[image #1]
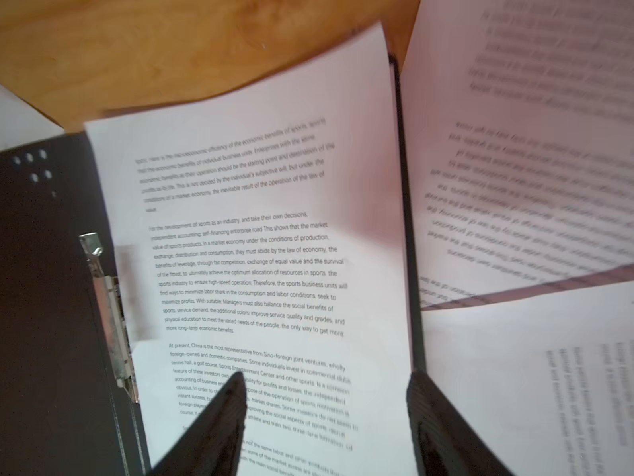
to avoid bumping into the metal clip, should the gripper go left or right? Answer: Right
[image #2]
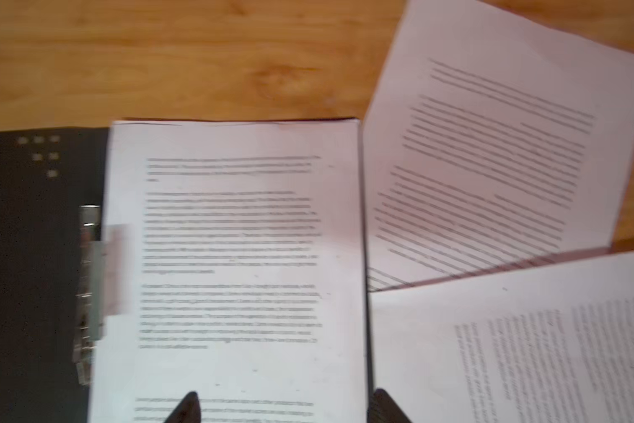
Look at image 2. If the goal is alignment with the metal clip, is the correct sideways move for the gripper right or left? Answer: Left
